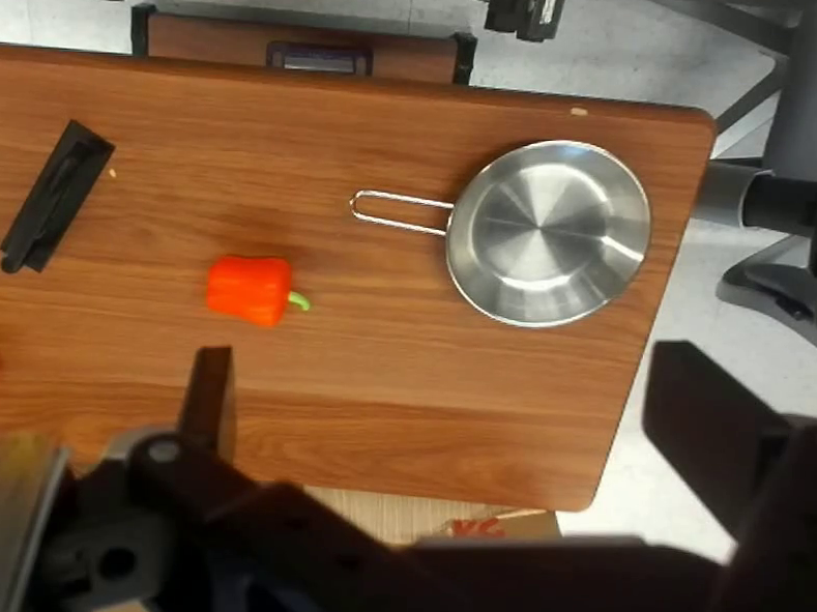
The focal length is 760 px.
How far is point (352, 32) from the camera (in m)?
1.165
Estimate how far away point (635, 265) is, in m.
0.520
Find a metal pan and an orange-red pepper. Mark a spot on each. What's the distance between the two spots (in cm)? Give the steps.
Metal pan: pixel (549, 224), depth ≈ 52.8 cm
Orange-red pepper: pixel (250, 293), depth ≈ 52.8 cm
Gap across the image ≈ 21.3 cm
Depth gap = 52.8 − 52.8 = 0.0 cm
Straight-line distance = √(gap across the image² + depth gap²) = √(21.3² + 0.0²) = 21.3 cm
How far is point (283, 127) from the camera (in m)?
0.514
